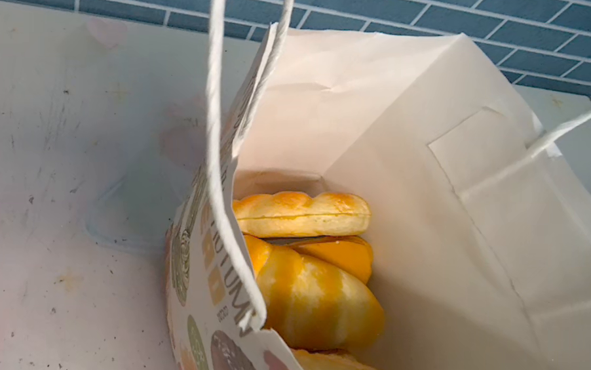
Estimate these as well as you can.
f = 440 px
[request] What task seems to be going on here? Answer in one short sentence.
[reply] Bakery-style items seem to be getting packed into or taken out of a paper bag.
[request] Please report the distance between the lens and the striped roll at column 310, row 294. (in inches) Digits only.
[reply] 10.3
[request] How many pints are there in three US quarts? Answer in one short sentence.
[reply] There are six US pints in three US quarts.
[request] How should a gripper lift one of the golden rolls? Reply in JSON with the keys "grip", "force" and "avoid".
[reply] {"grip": "close on both sides of the roll", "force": "gentle", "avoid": "squashing the roll or catching the handles"}
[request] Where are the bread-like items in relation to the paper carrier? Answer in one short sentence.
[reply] They are inside it, near the bottom.
